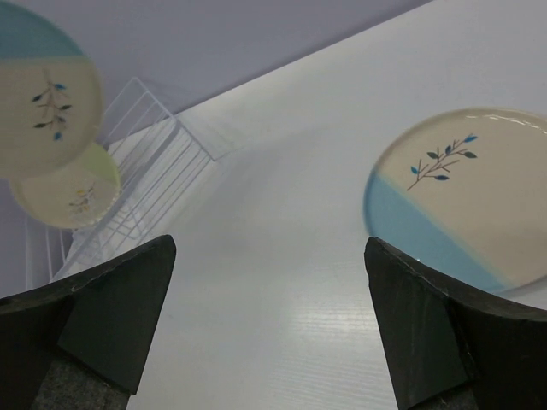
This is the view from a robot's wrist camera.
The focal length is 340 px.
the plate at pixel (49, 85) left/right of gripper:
Left.
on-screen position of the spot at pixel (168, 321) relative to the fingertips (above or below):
Below.
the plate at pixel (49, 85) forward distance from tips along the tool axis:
30.3 cm.
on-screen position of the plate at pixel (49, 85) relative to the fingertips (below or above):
Above.
